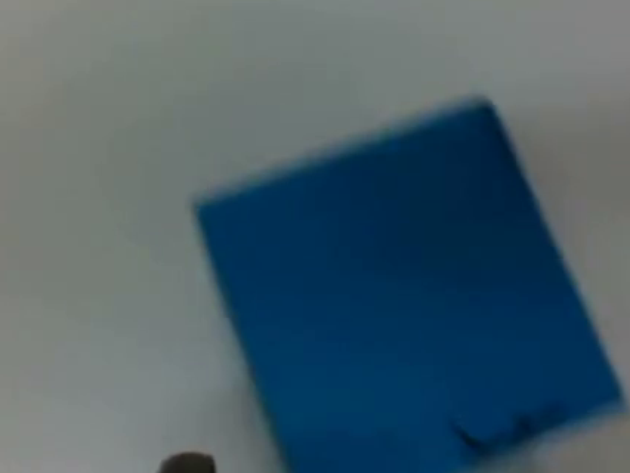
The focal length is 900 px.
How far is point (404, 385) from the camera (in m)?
0.125
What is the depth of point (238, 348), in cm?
18.0
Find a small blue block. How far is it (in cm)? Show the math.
Position in the image: (405, 306)
Edge pixels: (347, 149), (468, 467)
Size in pixels = √((468 − 347)² + (467 − 149)²) = 340 px
Physical size ≈ 4.8 cm
Depth = focal length × physical size ÷ size in pixels = 900 × 4.8 ÷ 340 = 12.7 cm
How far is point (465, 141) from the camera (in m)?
0.132
